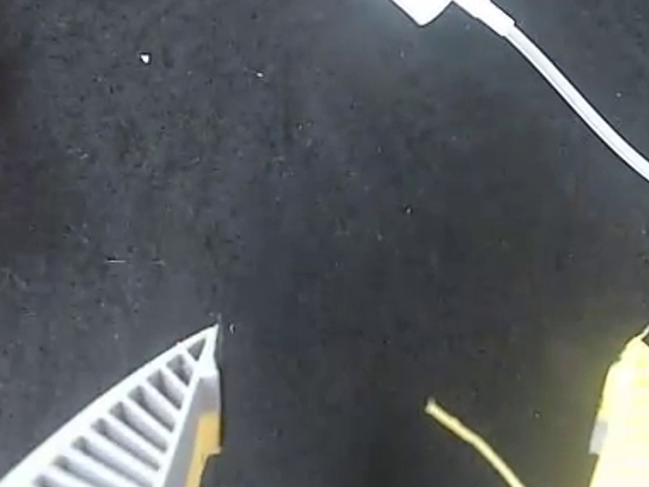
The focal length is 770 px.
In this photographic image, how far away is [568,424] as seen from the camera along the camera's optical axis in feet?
0.56

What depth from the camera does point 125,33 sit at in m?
0.19

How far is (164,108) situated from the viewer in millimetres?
182

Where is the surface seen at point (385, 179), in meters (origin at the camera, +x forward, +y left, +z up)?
(0.182, -0.014, 0.015)

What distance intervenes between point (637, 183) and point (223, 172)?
0.325 ft

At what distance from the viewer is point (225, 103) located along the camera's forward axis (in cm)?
18.4

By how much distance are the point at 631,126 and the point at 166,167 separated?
0.11m

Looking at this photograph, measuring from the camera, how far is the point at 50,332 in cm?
16.6

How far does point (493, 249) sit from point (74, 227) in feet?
0.31

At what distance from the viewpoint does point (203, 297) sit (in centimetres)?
17.0

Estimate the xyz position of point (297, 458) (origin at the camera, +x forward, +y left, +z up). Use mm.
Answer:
(163, 6, -45)

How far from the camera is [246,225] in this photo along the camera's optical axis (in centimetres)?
17.6

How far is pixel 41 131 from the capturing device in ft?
0.58

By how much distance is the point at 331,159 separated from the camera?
18.2 centimetres

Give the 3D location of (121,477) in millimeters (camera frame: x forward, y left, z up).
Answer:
(93, 24, -28)

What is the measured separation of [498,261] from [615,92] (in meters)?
0.06

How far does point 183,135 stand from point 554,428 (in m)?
0.11

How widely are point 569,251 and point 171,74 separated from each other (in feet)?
0.34
